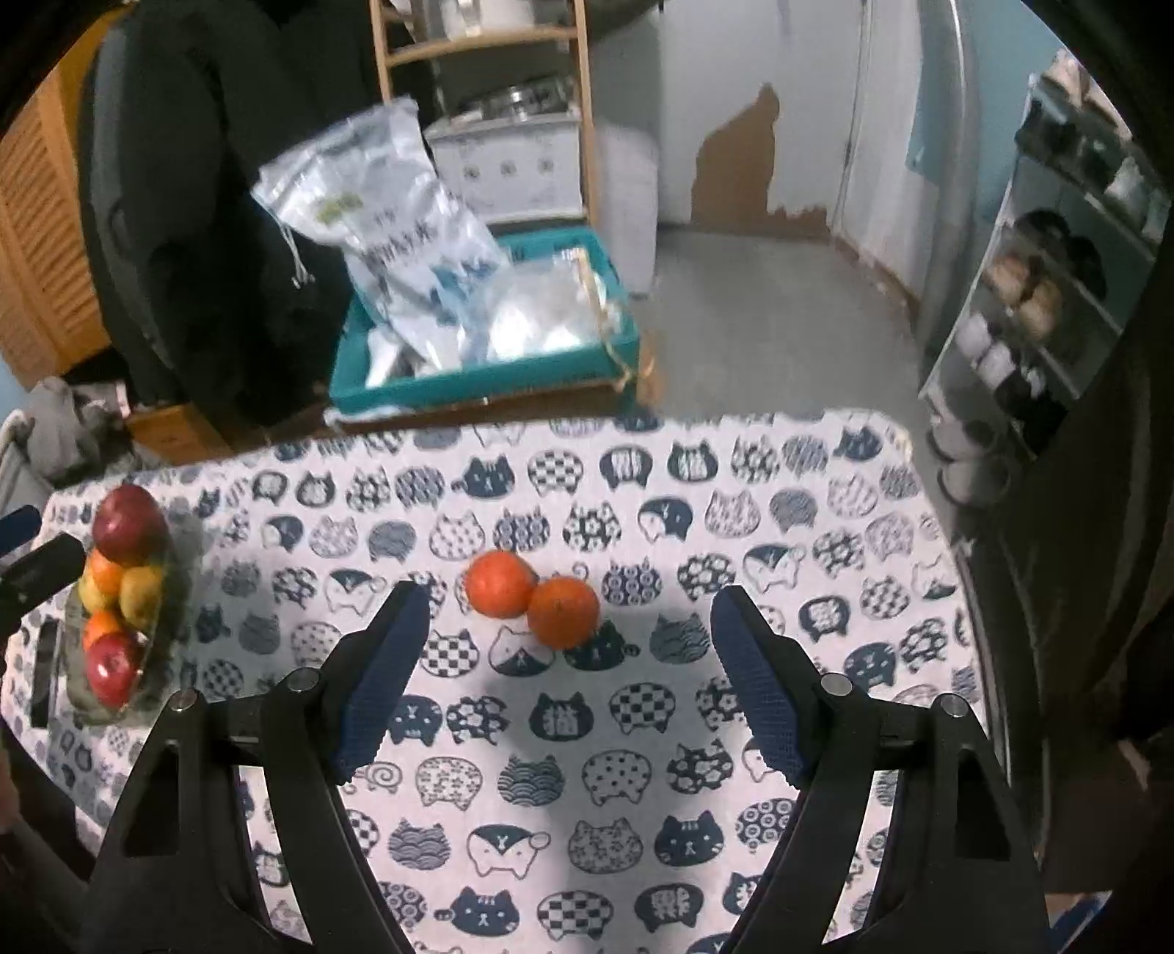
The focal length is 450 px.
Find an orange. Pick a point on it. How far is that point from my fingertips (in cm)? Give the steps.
Where the fingertips would meet: pixel (571, 599), depth: about 12.9 cm
Orange: pixel (564, 607), depth: about 26.1 cm
Ahead = object depth - fingertip depth = 26.1 - 12.9 = 13.2 cm
Right of the fingertips: about -0.3 cm
Down from the fingertips: about 4.2 cm
Distance = sqrt(ahead^2 + right^2 + down^2) = sqrt(13.2^2 + (-0.3)^2 + 4.2^2) = 13.9 cm
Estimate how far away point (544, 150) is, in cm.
52.5
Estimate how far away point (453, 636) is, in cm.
28.9
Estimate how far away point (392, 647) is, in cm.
8.8
